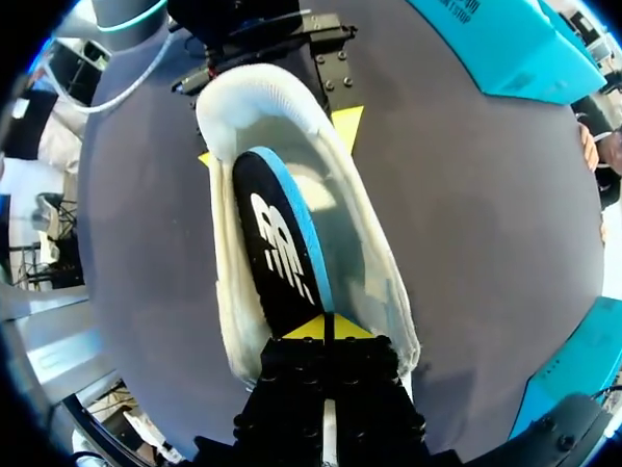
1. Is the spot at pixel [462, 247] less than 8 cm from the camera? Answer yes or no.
no
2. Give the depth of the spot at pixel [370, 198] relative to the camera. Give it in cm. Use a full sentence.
The range from the camera to the spot at pixel [370, 198] is 17.1 cm.
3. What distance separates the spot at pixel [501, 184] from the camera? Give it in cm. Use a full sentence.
The camera is separated from the spot at pixel [501, 184] by 15.6 cm.
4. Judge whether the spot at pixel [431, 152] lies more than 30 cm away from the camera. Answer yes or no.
no
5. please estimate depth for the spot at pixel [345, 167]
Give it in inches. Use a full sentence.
The camera sees the spot at pixel [345, 167] at a depth of 3.4 in.
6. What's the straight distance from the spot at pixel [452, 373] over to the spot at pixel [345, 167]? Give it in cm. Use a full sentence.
Measured point to point, the spot at pixel [452, 373] and the spot at pixel [345, 167] are 23.4 cm apart.
